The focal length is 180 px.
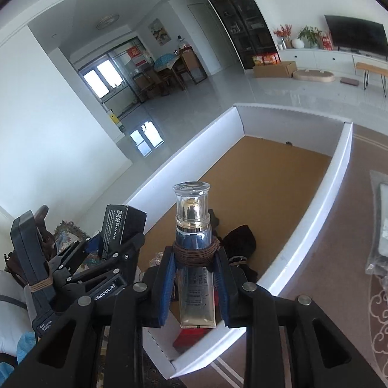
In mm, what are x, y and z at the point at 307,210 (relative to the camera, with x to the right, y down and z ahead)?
(123, 16, 172)

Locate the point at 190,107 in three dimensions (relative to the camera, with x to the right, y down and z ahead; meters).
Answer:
(-0.050, -1.352, 2.638)

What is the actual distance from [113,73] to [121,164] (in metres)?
4.022

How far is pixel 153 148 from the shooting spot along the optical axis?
2.164 m

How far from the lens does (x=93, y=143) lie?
1.649m

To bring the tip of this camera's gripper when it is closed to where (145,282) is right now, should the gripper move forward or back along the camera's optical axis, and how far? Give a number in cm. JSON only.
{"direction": "back", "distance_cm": 4.5}

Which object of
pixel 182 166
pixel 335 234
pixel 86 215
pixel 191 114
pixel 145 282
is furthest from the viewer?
pixel 191 114

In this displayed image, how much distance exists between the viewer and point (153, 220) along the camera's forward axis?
0.416 m

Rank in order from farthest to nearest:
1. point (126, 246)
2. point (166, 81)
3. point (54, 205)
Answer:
point (166, 81) → point (54, 205) → point (126, 246)

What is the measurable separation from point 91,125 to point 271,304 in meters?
1.978

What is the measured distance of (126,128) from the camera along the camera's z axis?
11.675 ft

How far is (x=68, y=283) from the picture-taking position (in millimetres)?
126

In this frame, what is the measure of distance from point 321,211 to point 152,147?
222.5 cm

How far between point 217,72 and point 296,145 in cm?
430.0

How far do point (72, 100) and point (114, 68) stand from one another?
3.961 m

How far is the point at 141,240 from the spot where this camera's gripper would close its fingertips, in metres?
0.090

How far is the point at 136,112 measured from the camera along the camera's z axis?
13.482 feet

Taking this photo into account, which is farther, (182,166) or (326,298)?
(182,166)

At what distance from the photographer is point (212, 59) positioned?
3412 millimetres

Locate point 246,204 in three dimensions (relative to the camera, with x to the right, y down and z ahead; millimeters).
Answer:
(99, 19, 337)

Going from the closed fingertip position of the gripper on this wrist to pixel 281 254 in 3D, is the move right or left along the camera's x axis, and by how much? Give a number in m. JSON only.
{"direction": "right", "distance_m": 0.085}

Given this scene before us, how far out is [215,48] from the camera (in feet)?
10.803

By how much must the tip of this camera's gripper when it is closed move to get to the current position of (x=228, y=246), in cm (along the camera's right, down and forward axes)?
(5.2, 3.2, 13.3)

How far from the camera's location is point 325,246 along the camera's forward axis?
21.8 centimetres

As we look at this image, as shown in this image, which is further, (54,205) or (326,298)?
(54,205)

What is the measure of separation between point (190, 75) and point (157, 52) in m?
1.661

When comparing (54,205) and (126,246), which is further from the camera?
(54,205)
